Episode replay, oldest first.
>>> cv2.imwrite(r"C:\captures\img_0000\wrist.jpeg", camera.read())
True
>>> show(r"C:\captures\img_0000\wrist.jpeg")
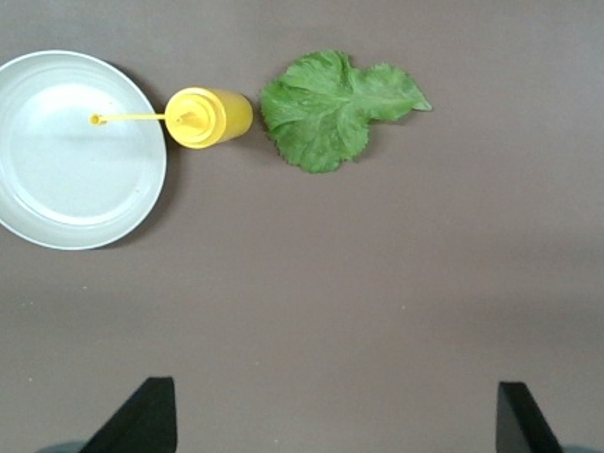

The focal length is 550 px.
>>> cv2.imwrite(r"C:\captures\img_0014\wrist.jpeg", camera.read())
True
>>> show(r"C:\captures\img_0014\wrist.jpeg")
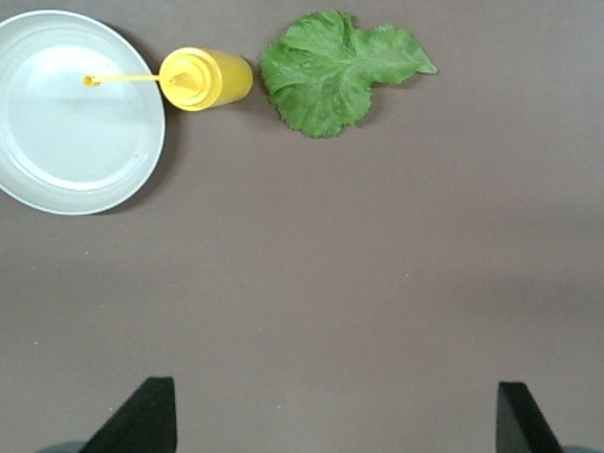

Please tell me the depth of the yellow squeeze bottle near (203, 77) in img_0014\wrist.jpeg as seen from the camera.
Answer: Estimated at 40.5 cm.
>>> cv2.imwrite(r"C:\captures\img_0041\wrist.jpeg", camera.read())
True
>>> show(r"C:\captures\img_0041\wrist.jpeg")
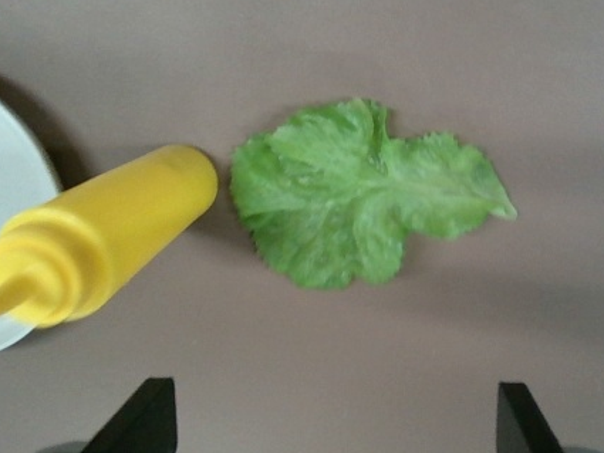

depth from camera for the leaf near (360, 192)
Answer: 32.4 cm.
